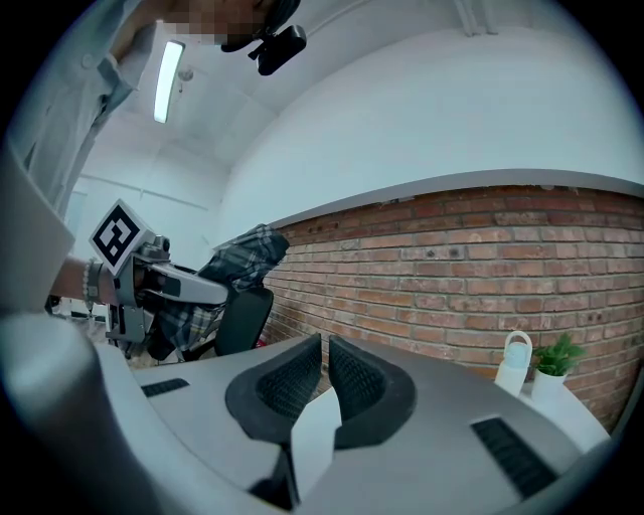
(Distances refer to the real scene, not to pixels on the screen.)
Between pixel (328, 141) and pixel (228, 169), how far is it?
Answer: 3.41 metres
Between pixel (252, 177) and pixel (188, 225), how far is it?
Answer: 1.89 metres
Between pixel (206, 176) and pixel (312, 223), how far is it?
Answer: 3.28 metres
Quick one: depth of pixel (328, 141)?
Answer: 0.81 metres
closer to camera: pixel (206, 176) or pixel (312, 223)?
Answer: pixel (312, 223)
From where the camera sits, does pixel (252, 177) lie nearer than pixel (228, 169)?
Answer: yes
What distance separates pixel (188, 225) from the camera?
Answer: 2.35 metres
